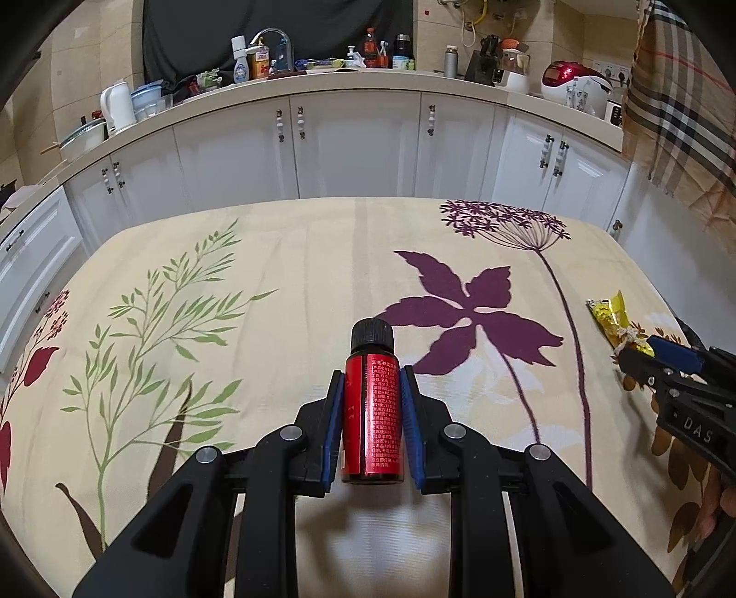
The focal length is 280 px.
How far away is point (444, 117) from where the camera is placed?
79.8 cm

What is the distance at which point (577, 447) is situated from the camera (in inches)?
4.41

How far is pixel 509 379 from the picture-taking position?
146 millimetres

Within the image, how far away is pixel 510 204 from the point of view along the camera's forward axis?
932 millimetres

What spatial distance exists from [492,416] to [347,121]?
3.098 ft

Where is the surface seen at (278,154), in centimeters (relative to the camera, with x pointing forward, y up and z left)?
(81.9, 52.3, 32.0)

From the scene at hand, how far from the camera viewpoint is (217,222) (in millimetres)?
278

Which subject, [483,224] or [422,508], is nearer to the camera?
[422,508]

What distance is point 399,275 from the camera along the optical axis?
208 millimetres

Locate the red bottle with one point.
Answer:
(371, 414)

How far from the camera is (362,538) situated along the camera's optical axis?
9.1 centimetres

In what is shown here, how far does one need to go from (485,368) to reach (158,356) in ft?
0.692

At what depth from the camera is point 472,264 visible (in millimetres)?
220

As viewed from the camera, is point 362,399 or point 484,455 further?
point 362,399

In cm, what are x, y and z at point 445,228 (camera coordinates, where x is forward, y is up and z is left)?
(25.8, 7.7, -7.1)

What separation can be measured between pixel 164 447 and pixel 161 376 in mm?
50

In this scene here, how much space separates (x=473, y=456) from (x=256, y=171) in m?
1.033

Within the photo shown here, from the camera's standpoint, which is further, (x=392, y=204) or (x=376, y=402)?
(x=392, y=204)
